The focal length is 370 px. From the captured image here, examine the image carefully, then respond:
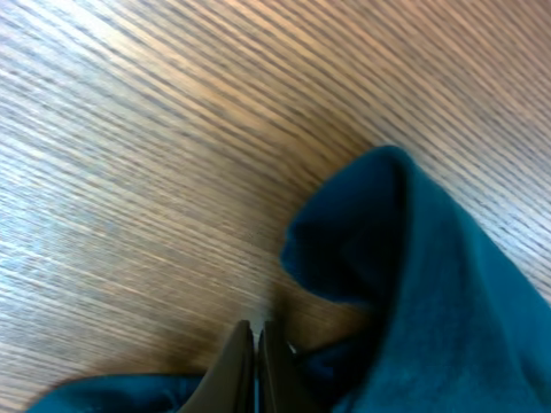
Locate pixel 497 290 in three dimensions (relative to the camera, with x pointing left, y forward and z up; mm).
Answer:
(-83, 142, -31)

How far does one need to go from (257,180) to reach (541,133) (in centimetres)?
10.0

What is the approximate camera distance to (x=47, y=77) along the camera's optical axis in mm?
97

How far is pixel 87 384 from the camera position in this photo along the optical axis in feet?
0.43

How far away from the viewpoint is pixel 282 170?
0.12 m

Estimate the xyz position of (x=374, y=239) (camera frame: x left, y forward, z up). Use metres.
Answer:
(-0.034, 0.129, -0.011)

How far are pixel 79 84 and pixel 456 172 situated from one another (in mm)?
122

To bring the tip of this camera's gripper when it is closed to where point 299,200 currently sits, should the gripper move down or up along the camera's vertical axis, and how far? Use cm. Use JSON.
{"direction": "up", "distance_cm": 3.6}

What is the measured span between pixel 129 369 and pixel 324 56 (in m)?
0.13

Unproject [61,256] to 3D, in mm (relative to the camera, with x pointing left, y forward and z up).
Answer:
(68, 114, -16)

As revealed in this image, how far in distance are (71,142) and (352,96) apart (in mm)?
84

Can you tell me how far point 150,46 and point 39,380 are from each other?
0.392 ft

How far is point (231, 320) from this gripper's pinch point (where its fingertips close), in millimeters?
41

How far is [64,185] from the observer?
4.22 inches

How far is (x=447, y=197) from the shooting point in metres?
0.13

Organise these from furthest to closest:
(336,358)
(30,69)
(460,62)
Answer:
(336,358) → (460,62) → (30,69)

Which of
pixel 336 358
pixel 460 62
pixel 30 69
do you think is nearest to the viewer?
pixel 30 69

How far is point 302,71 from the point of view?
0.360 feet

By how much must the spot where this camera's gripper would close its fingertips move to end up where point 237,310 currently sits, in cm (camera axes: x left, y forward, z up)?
(0.9, 3.7, -0.3)

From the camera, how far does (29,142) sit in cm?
10.2

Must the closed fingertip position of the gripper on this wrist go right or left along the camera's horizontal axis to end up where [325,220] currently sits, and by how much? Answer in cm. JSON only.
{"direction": "right", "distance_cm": 2.2}

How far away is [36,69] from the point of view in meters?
0.10

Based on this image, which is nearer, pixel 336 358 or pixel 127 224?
pixel 127 224

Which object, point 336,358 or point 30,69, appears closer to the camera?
point 30,69

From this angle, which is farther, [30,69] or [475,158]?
[475,158]

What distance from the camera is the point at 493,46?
0.389 feet
